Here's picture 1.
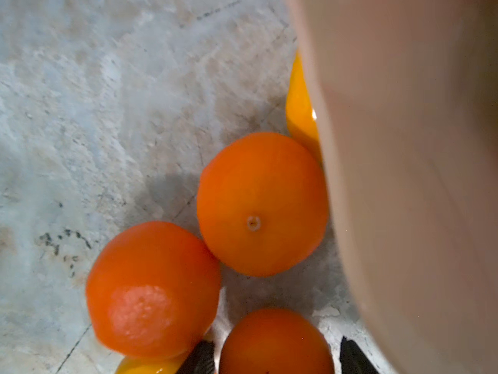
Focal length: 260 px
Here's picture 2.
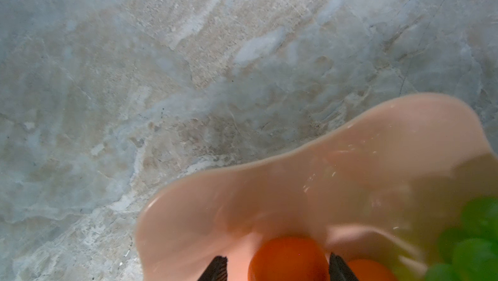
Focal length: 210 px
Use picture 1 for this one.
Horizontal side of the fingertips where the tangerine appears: left
